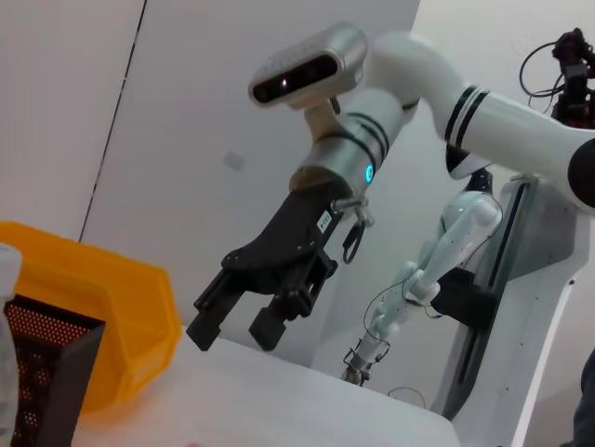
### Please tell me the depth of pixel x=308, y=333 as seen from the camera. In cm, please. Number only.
87.3

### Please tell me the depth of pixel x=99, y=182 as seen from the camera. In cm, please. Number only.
88.5

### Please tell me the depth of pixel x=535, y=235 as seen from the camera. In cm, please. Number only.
191.4

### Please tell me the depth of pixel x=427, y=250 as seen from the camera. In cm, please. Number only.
215.7

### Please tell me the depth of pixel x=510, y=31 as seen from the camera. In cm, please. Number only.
230.6

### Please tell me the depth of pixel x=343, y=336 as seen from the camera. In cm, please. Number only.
243.4

